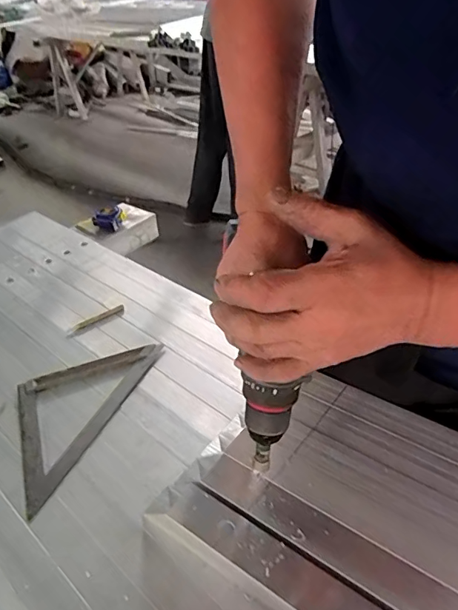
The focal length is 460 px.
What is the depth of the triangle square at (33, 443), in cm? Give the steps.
Edge pixels: (164, 346), (27, 520)
Real size ≈ 29.0 cm
Apparent size = √((164 − 27)² + (520 − 346)²) = 221 px
Depth = focal length × real size ÷ apparent size = 460 × 29.0 ÷ 221 = 60.4 cm
